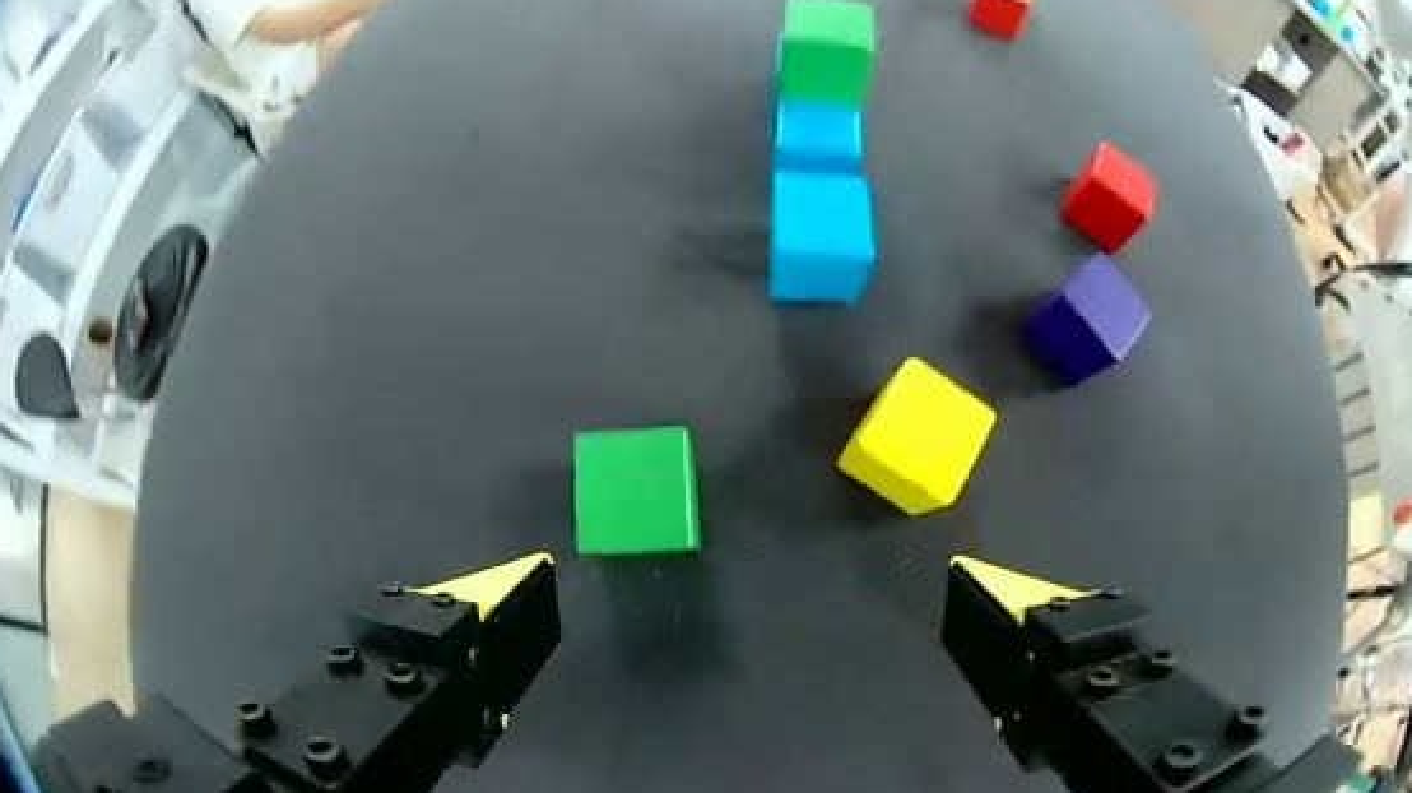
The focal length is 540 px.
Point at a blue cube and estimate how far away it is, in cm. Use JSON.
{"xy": [821, 248], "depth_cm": 15.6}
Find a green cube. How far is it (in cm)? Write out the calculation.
Position in the image: (635, 472)
Endpoints: (632, 431), (639, 551)
Size in the image = √((639 − 632)² + (551 − 431)²) = 120 px
Real size ≈ 3.1 cm
Depth = focal length × real size / size in the image = 540 × 3.1 / 120 = 13.9 cm
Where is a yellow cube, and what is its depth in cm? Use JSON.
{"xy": [918, 439], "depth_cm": 13.6}
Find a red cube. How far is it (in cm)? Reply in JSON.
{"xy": [1112, 197], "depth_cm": 17.4}
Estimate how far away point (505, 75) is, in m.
0.225
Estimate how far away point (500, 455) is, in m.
0.160
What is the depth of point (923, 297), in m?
0.185
